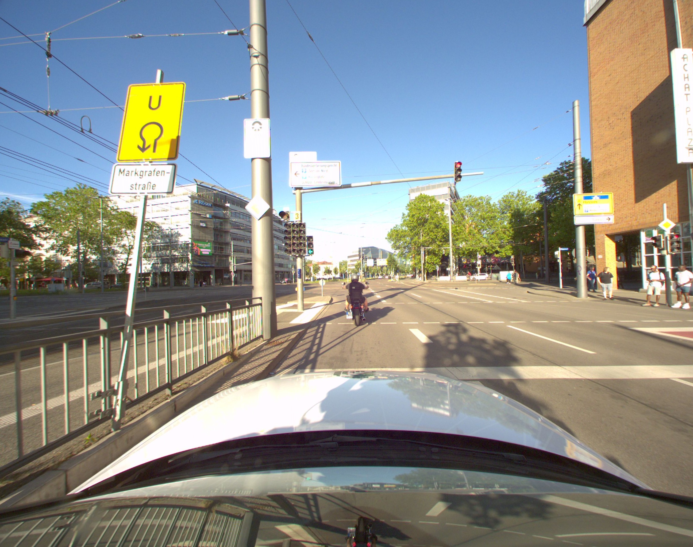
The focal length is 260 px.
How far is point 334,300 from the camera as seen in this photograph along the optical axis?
15621 millimetres

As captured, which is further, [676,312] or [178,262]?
[178,262]

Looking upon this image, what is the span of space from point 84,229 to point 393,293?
2293 inches

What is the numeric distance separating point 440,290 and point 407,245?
45.4 m

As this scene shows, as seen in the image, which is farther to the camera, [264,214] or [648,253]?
[648,253]

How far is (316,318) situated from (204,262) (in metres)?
64.1

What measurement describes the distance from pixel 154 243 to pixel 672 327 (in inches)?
3220

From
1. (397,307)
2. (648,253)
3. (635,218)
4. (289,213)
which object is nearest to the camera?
(289,213)

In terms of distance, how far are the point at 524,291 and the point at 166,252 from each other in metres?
73.4

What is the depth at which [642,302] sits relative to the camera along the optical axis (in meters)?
12.3

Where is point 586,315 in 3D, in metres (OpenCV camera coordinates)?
(8.34, 1.54, 9.21)

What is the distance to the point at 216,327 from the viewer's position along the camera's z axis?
3.82 meters

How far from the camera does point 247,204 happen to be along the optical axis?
19.6 feet

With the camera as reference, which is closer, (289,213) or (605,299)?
(289,213)

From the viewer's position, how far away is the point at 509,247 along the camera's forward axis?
4362cm

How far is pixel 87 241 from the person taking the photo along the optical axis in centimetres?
4685

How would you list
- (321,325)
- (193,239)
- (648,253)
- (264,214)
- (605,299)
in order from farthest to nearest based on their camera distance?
(193,239) → (648,253) → (605,299) → (321,325) → (264,214)

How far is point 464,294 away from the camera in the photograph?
19.0m

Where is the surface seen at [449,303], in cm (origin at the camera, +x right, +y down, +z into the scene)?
(526, 164, 1388)

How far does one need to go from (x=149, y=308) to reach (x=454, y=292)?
20.3 meters

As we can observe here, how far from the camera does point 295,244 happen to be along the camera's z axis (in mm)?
11025

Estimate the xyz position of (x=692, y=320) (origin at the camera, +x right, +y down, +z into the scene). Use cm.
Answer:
(1056, 149, 803)

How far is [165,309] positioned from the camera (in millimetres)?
13419
